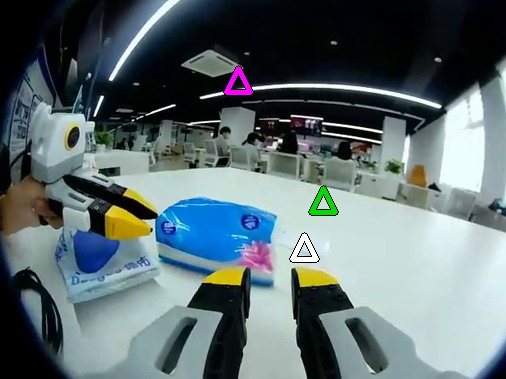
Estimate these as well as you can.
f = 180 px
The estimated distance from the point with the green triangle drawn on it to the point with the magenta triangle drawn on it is 4.194 m.
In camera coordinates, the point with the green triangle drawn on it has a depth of 0.557 m.
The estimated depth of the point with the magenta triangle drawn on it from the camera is 3.737 m.
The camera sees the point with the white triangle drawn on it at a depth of 0.257 m.
